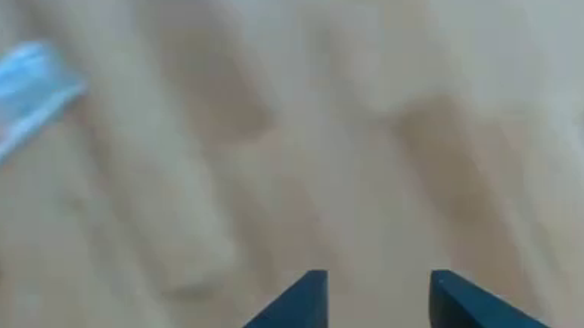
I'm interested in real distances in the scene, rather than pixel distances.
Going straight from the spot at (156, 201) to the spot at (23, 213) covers six centimetres.
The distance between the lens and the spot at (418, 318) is twenty-three centimetres.
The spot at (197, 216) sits twenty-three centimetres from the camera.
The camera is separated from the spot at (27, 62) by twenty-four centimetres.
